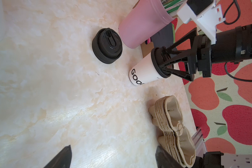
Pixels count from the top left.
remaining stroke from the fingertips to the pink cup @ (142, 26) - 31.6 centimeters.
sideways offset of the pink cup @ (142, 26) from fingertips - Right: 9.7 centimeters.
